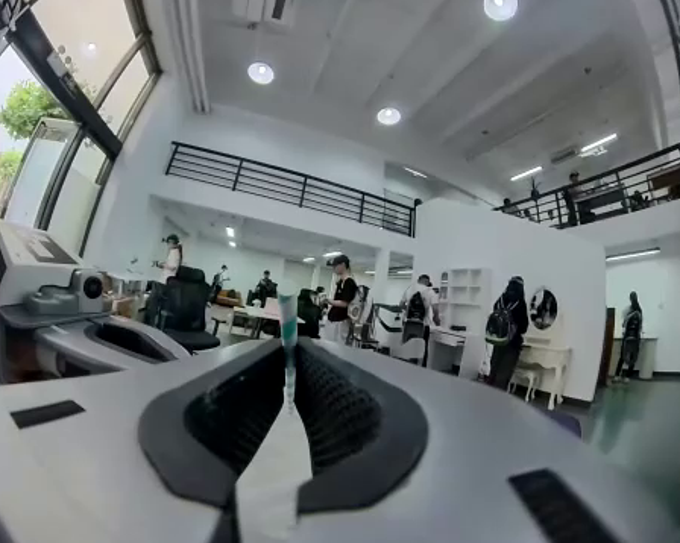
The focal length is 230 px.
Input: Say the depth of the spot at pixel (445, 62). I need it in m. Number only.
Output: 3.50
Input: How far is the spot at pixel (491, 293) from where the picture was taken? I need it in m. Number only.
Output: 3.69
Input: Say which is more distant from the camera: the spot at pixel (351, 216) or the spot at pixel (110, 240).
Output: spot at pixel (351, 216)
